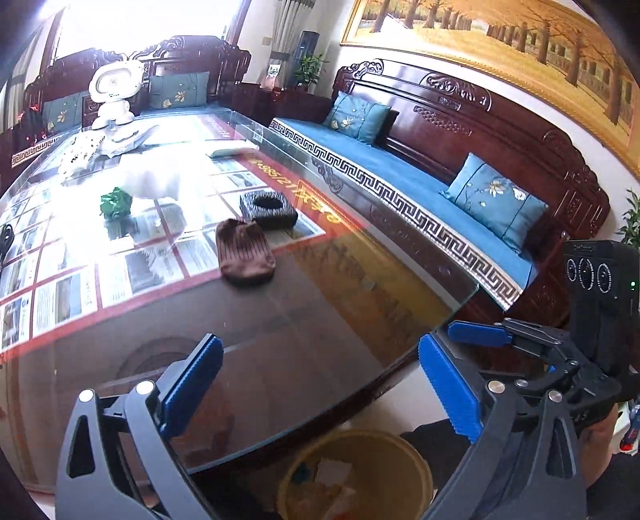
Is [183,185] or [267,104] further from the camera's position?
[267,104]

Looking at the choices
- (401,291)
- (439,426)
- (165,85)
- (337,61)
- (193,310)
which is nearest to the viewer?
(193,310)

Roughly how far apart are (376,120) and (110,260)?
1.66 m

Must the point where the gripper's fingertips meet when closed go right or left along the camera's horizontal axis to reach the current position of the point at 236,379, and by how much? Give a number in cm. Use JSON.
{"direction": "left", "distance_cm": 6.7}

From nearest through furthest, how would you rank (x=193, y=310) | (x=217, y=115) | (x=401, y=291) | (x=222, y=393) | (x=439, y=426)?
(x=222, y=393), (x=193, y=310), (x=401, y=291), (x=439, y=426), (x=217, y=115)

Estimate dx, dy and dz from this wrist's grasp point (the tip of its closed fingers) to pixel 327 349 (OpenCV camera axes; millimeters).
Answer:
(5, 40, 87)

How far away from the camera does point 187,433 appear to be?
12.5 cm

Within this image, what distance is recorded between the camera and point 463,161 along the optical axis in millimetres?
1125

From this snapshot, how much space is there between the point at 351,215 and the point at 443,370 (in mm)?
371

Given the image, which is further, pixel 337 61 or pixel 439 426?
pixel 337 61

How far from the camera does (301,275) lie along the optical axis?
28.2cm

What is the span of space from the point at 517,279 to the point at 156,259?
938mm

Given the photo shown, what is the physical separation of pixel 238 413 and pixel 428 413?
786 millimetres

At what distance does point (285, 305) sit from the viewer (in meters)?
0.24

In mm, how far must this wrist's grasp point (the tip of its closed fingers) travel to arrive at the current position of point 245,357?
95

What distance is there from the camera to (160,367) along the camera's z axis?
15.4 cm

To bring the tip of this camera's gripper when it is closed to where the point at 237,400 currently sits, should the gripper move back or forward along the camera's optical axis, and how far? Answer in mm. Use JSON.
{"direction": "forward", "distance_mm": 28}

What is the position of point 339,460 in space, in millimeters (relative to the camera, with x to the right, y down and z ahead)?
(49, 514, 506)

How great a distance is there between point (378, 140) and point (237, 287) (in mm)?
1637

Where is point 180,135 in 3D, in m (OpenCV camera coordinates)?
(-0.435, -0.409, 0.590)

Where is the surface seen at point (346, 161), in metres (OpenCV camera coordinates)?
(0.117, -0.489, 1.065)

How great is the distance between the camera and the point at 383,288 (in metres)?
0.30

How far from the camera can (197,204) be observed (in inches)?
13.10

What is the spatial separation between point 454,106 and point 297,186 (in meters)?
1.28

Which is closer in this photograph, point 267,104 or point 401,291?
point 401,291

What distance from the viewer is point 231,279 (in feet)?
0.80

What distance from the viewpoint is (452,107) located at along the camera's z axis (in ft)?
3.51
